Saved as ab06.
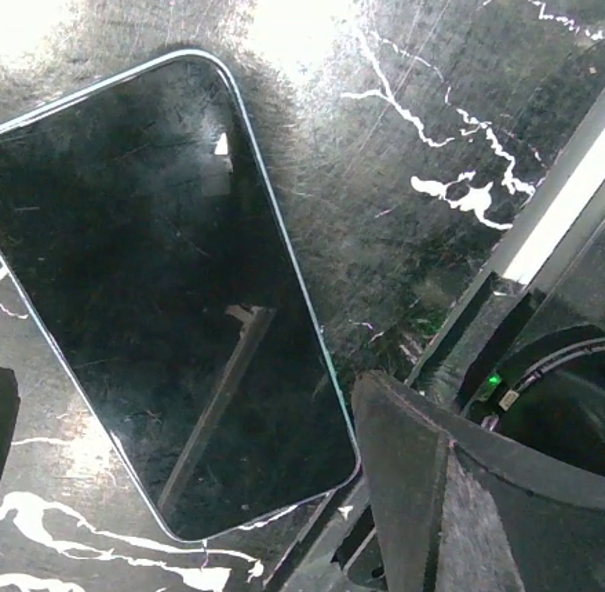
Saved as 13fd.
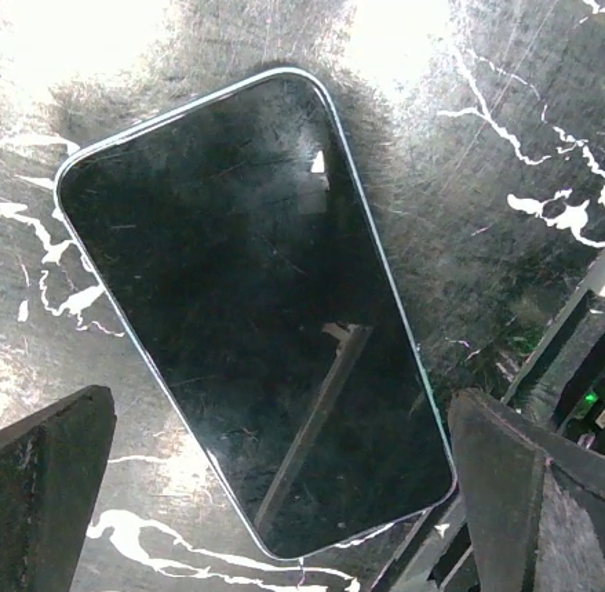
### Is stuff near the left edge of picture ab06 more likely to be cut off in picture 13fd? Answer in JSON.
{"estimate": "no"}

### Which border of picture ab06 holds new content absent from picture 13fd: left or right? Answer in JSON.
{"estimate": "right"}

